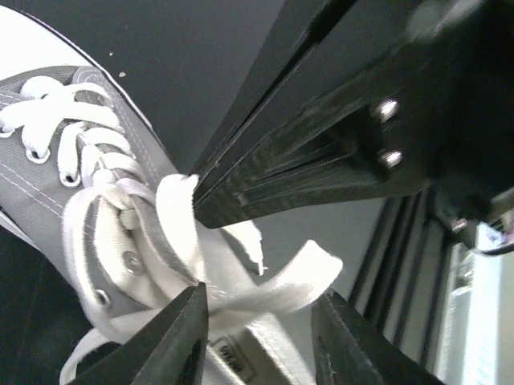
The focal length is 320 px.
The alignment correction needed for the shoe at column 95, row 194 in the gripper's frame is 5.7 centimetres to the left and 2.5 centimetres up.
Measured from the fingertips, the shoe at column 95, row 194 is 6.7 centimetres away.
